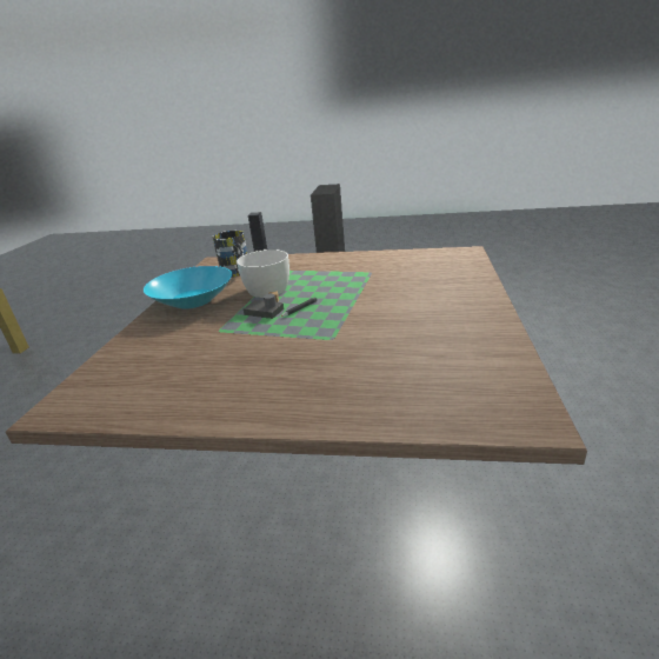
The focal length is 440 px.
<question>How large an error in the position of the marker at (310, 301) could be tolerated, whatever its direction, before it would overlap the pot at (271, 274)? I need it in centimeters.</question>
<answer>approximately 10.2 centimetres</answer>
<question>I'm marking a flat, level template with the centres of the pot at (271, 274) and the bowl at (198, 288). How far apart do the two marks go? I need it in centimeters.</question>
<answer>approximately 19.9 centimetres</answer>
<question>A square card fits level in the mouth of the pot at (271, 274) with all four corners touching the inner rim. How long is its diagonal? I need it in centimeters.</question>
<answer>approximately 12.9 centimetres</answer>
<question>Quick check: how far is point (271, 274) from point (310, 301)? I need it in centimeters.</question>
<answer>approximately 12.6 centimetres</answer>
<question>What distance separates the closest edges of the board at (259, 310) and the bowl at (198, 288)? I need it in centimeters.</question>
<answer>approximately 8.7 centimetres</answer>
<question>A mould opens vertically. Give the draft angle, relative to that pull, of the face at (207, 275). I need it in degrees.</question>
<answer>approximately 47 degrees</answer>
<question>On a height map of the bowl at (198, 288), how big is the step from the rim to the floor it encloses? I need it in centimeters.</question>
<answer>approximately 4.9 centimetres</answer>
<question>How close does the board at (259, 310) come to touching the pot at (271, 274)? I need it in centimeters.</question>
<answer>approximately 4.2 centimetres</answer>
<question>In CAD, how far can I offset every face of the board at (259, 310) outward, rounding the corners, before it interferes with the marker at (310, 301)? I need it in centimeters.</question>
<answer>approximately 1.9 centimetres</answer>
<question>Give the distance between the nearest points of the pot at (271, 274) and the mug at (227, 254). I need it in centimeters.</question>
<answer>approximately 6.4 centimetres</answer>
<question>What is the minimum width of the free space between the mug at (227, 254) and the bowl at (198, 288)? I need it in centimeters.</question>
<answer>approximately 5.7 centimetres</answer>
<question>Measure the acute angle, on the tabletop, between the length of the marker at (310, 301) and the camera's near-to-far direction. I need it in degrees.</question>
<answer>approximately 46 degrees</answer>
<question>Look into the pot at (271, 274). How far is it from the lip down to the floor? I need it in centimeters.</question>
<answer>approximately 8.8 centimetres</answer>
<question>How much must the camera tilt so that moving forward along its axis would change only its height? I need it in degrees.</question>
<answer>approximately 62 degrees</answer>
